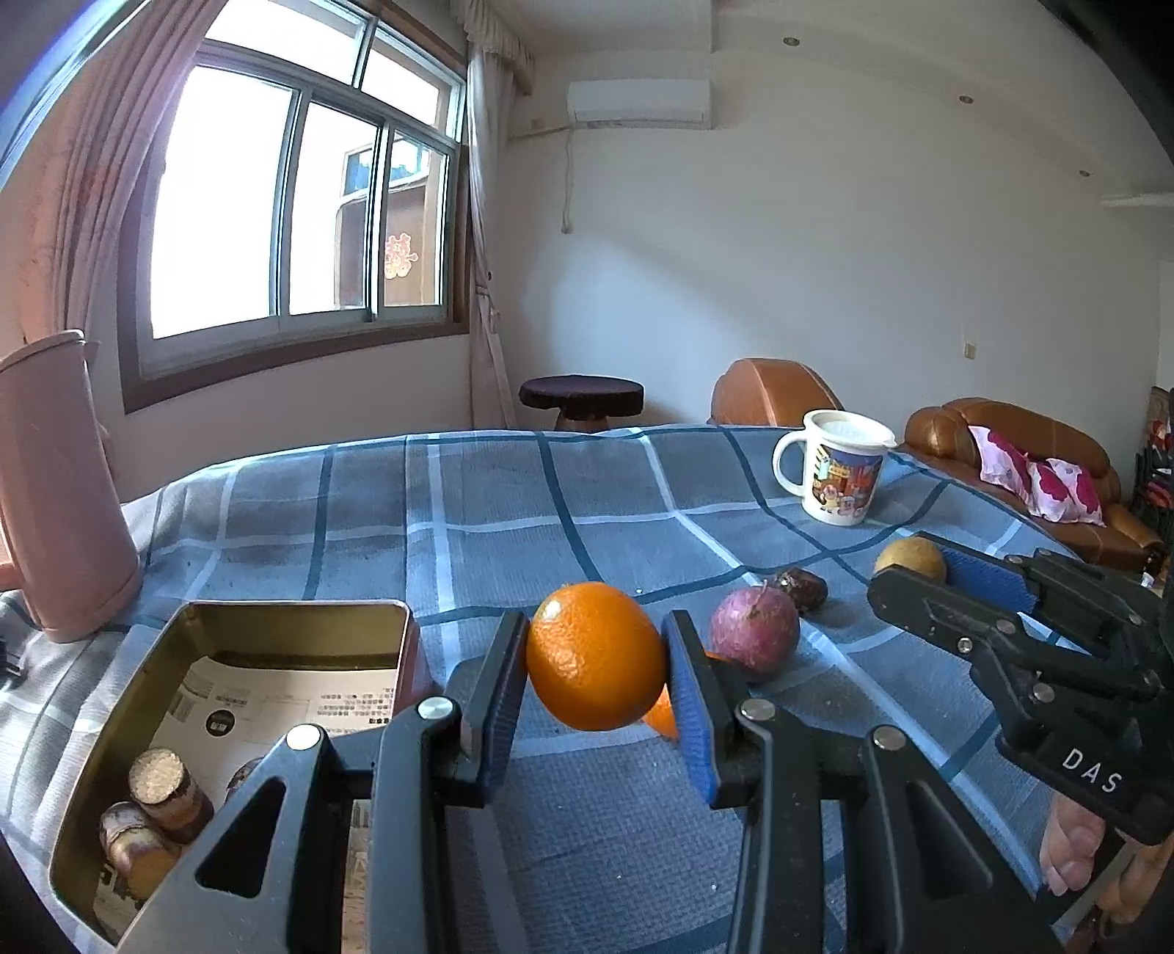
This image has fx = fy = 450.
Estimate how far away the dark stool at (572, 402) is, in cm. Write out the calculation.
Actual span ≈ 58.9 cm
Endpoints: (520, 398), (642, 408)
Span in the image = √((642 - 520)² + (408 - 398)²) = 122 px
Distance = focal length × actual span / span in the image = 450 × 58.9 / 122 = 217.3 cm
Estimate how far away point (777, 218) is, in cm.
195.8
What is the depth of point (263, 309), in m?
1.059
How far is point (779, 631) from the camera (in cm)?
20.2
